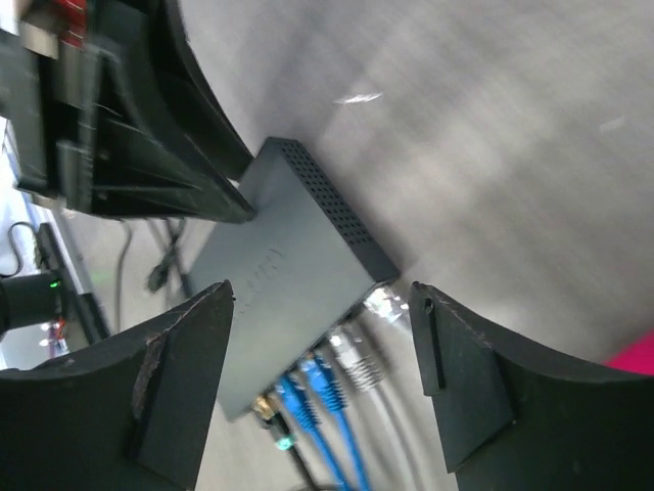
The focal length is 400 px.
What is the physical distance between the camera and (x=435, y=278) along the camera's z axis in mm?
184

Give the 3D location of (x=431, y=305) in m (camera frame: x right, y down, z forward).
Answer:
(0.032, 0.019, 0.124)

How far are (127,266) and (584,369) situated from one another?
0.402 meters

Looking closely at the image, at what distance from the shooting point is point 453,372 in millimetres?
103

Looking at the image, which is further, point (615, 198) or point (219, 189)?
point (219, 189)

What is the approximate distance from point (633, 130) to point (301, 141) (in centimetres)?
15.3

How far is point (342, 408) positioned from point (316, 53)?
19.2 cm

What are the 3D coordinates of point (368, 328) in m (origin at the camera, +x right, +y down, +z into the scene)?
(0.021, 0.044, 0.212)

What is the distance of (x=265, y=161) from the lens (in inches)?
8.42

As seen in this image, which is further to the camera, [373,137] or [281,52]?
[281,52]

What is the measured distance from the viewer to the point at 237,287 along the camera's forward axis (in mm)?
240

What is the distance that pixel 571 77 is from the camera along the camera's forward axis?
5.63 inches

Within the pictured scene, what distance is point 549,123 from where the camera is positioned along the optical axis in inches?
5.88

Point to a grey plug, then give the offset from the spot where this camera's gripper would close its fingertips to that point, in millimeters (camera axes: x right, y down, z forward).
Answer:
(358,363), offset (17, 41, 49)

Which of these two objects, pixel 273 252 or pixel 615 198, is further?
pixel 273 252

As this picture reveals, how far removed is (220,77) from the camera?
271 mm

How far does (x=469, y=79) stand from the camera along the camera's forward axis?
0.545 ft
